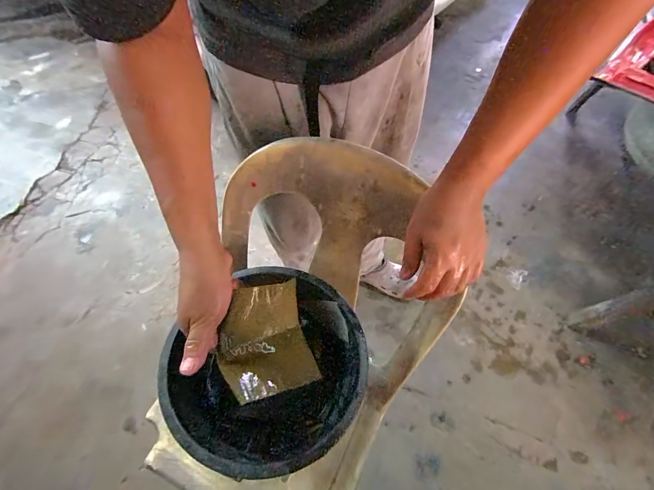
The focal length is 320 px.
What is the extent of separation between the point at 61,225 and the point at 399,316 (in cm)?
138.9

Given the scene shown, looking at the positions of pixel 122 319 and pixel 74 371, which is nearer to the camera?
pixel 74 371

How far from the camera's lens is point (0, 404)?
0.871m

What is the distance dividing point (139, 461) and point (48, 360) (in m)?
0.412

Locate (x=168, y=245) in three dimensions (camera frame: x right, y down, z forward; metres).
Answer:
(-0.603, 0.003, 1.215)

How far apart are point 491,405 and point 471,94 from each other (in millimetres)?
1898

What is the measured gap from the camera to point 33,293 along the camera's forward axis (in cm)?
109.8

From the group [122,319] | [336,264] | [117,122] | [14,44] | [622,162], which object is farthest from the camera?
[14,44]

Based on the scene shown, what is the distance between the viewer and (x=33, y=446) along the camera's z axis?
81.3 cm

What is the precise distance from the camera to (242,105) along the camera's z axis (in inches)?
18.50

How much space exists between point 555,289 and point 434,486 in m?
0.821

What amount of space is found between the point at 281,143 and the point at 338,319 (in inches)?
10.48

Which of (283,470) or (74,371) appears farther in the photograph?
(74,371)

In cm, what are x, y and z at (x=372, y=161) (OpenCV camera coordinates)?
(6.0, -11.0, 41.9)

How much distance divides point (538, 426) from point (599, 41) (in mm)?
1040

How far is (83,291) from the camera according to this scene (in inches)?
43.11

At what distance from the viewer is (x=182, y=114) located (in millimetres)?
337

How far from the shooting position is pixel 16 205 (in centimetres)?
137.4

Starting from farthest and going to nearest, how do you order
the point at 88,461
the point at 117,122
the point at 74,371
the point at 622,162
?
1. the point at 117,122
2. the point at 622,162
3. the point at 74,371
4. the point at 88,461

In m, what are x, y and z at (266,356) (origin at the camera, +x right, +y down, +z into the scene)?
(-0.071, 0.132, 0.379)

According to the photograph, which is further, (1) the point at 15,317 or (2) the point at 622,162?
(2) the point at 622,162

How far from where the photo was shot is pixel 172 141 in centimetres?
33.1

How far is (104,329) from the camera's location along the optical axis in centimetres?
101.9
